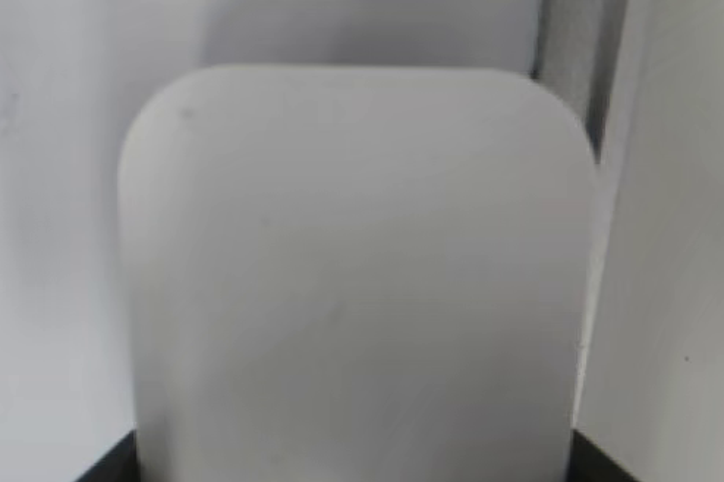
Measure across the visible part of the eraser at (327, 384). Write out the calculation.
Real size ≈ 5.9 cm
Edges: (137, 384), (573, 384)
Apparent size = 573 − 137 = 436 px
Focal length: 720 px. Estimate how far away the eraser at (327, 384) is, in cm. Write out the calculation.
Depth = focal length × real size / apparent size = 720 × 5.9 / 436 = 9.7 cm
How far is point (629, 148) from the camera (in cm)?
15.0
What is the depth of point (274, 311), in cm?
9.2
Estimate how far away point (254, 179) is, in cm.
8.7
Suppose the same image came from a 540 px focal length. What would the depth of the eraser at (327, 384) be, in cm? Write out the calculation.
Depth = focal length × real size / apparent size = 540 × 5.9 / 436 = 7.3 cm
